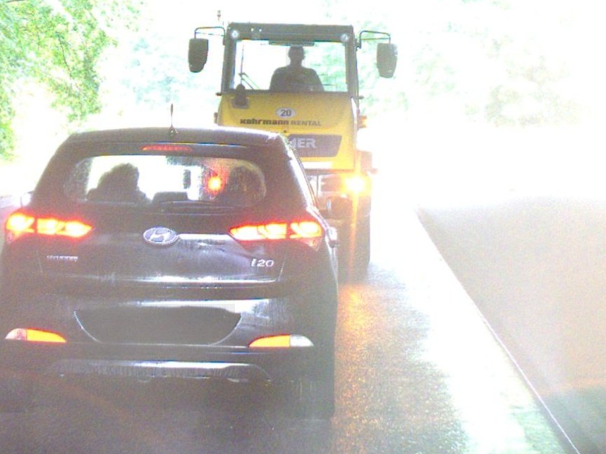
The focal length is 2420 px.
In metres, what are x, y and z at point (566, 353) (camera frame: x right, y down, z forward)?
(1.61, 0.77, 14.87)

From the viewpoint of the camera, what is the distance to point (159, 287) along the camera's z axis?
11.2 m

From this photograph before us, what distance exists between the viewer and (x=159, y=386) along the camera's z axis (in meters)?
11.2

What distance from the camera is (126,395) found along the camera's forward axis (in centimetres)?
1122

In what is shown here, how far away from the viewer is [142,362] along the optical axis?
11.2 meters

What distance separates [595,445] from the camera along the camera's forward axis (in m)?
11.2

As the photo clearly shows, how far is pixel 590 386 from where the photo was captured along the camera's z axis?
42.9 feet

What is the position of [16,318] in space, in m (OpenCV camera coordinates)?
(-1.33, 0.43, 11.25)

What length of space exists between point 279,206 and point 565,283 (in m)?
10.0

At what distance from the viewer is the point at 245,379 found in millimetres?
11278

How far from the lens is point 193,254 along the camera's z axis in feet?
37.0

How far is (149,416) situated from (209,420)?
395mm

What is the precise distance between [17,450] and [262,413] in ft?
3.79

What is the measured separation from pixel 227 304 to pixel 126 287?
48cm

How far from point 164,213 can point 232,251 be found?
1.20ft

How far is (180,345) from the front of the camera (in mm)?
11255

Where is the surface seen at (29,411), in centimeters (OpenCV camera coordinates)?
(-127, 85, 1119)

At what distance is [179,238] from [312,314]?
2.33ft
